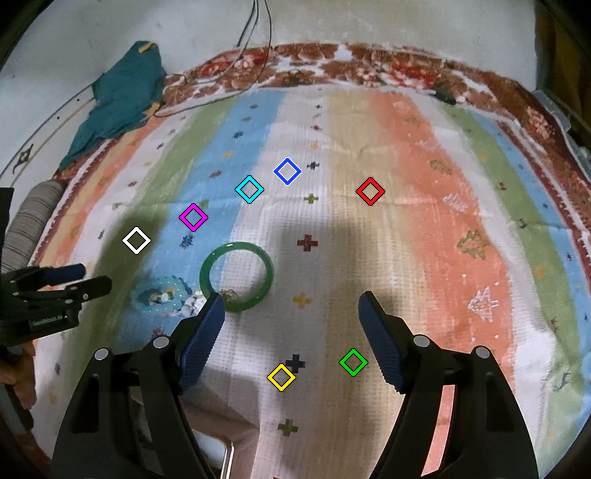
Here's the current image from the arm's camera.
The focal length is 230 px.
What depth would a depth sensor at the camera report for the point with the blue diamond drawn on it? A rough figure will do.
Approx. 12 inches
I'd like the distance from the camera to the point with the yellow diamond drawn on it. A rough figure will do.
Approx. 6 inches
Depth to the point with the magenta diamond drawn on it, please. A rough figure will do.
Approx. 11 inches
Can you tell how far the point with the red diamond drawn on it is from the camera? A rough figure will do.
Approx. 10 inches
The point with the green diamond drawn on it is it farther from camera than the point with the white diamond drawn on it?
No
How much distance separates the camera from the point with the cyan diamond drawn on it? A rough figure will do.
Approx. 11 inches
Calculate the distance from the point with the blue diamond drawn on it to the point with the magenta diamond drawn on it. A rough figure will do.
Approx. 5 inches
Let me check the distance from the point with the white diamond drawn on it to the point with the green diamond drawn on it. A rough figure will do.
Approx. 12 inches
